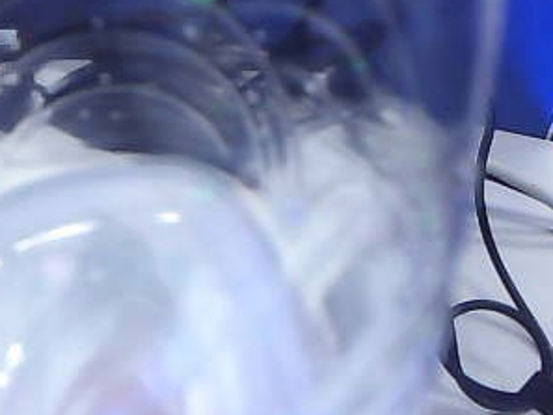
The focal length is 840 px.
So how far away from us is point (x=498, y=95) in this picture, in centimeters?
Approximately 43.1 centimeters

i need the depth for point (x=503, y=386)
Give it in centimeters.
Approximately 28.0 centimeters

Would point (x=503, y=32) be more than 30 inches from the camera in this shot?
No

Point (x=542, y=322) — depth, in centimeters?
Approximately 31.2 centimeters

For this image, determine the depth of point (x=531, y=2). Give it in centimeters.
Approximately 40.5 centimeters

